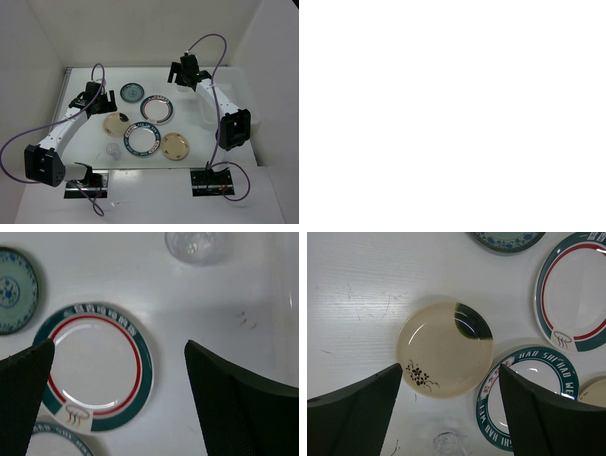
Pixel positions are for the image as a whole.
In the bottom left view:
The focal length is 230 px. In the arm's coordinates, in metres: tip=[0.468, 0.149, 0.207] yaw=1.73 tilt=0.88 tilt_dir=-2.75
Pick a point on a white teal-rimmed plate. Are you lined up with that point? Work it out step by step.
White teal-rimmed plate: pixel (94, 366)
Going straight down, the gripper lands at: (158, 326)
Offset right in the image ≈ -0.098 m
Offset up in the image ≈ -0.064 m
Image right, in the arm's axes = (cos(yaw), sin(yaw)) = (cos(1.73), sin(1.73)) = (-0.159, 0.987)
Image up, in the arm's axes = (-sin(yaw), cos(yaw)) = (-0.987, -0.159)
Move = offset right × image right + offset up × image up = -0.098 × (-0.159, 0.987) + (-0.064) × (-0.987, -0.159) = (0.079, -0.087) m
New position = tip + move = (0.468, 0.149) + (0.079, -0.087) = (0.547, 0.062) m
Length of the move = √(0.079² + (-0.087)²) = 0.118 m
Lined up (within 0.02 m)? 0.118 ≥ 0.02, so no
